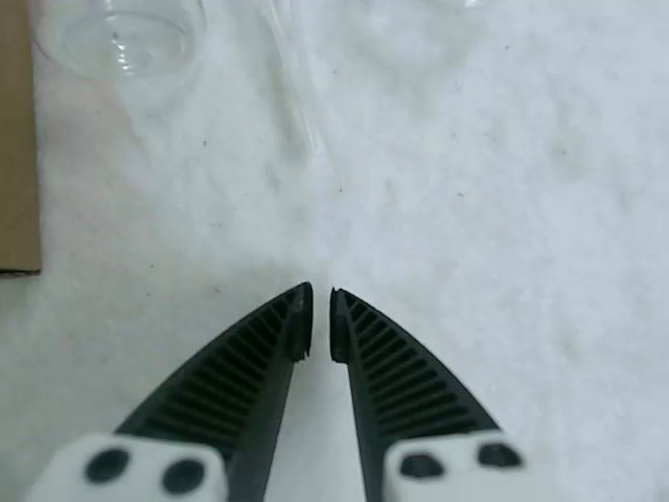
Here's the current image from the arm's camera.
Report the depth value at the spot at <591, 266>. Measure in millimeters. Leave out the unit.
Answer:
211
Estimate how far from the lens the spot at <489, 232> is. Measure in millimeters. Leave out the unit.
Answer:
206
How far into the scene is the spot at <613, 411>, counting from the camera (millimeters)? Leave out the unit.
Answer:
204
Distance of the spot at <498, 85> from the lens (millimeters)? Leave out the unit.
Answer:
217
